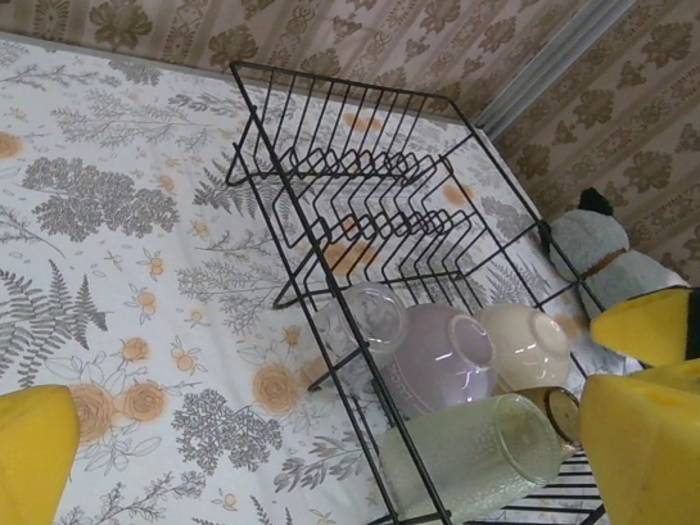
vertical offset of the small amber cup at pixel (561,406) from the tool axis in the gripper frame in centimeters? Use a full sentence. Seen from the wrist camera, the small amber cup at pixel (561,406) sits off the gripper axis vertically, at 24.7cm down.
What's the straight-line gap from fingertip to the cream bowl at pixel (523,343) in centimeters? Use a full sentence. The Euclidean distance from the gripper fingertips to the cream bowl at pixel (523,343) is 42.8cm.
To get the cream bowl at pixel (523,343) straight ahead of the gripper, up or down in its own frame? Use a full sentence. To aim directly at the cream bowl at pixel (523,343), the end effector must shift, in its own frame, down.
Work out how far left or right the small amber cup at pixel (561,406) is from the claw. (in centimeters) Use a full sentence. Relative to the jaws, the side-to-side position of the small amber cup at pixel (561,406) is 20.3cm right.
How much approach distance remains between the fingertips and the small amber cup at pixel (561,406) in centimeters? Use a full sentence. Counting only the direction the gripper points, the small amber cup at pixel (561,406) is ahead of the jaw tips by 23.6cm.
